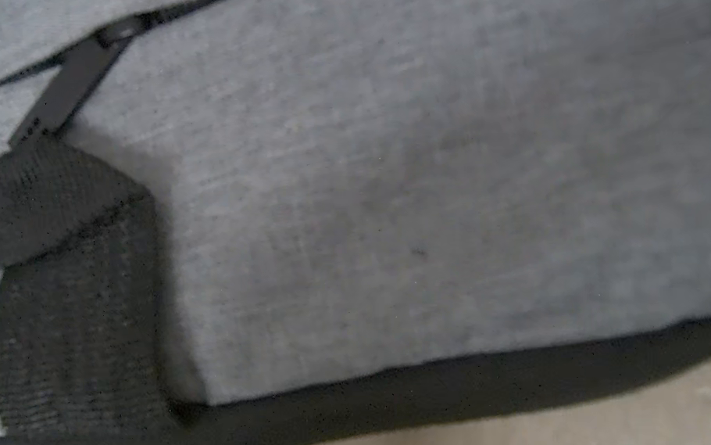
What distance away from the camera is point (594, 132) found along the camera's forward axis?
0.101 meters

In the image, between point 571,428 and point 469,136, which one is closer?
point 469,136

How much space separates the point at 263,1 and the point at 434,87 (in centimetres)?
3.5

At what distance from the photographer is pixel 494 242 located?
0.102 m

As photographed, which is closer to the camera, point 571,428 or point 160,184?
point 160,184

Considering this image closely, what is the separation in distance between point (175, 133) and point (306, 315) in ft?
0.138

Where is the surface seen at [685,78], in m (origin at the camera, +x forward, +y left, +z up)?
(0.101, -0.052, 0.021)

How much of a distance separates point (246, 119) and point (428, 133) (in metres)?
0.033

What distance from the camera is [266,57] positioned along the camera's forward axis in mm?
101

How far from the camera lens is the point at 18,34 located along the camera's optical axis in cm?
10.3

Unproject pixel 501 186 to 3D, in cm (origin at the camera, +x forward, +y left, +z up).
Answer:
(10.1, -2.4, 0.5)

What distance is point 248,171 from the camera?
99mm

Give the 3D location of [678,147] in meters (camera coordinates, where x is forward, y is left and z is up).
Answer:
(0.103, -0.053, 0.011)

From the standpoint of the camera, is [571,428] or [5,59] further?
[571,428]

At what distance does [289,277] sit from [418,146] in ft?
0.106

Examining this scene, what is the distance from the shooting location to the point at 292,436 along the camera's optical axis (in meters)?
0.102

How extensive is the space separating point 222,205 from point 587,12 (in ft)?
0.226

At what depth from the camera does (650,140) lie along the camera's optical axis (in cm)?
10.2

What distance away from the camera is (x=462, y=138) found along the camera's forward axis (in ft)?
0.327

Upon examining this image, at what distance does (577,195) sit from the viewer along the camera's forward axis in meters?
0.102

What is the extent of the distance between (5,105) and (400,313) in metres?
0.092
